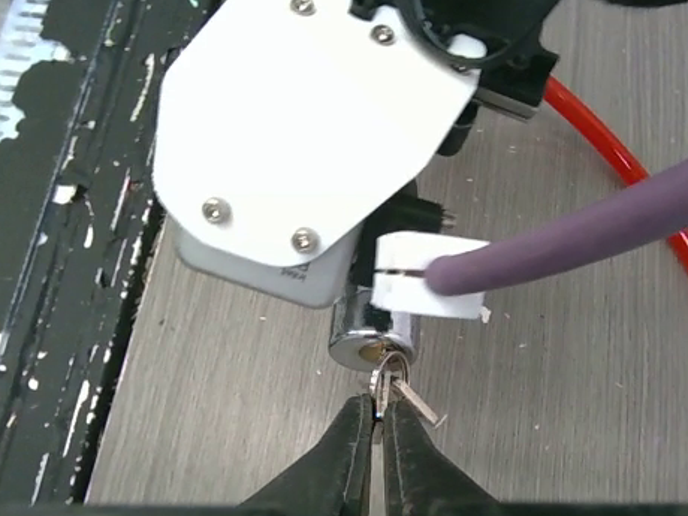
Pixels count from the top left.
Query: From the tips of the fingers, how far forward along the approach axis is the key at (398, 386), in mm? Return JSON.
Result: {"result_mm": 8}
